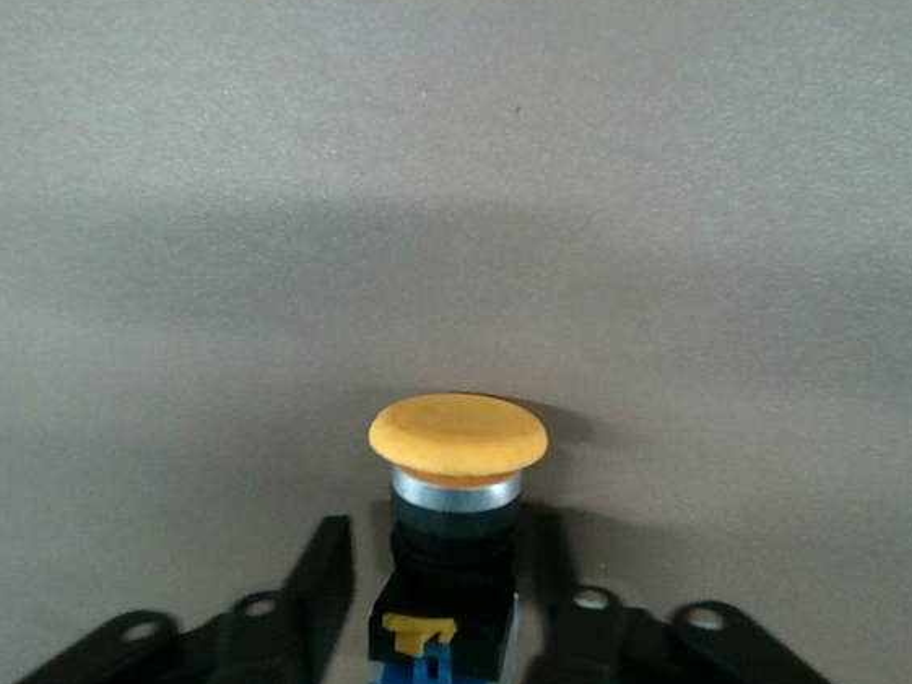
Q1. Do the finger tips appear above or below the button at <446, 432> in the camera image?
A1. Below.

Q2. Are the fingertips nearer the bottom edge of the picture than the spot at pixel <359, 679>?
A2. No.

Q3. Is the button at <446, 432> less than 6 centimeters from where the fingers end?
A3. Yes.

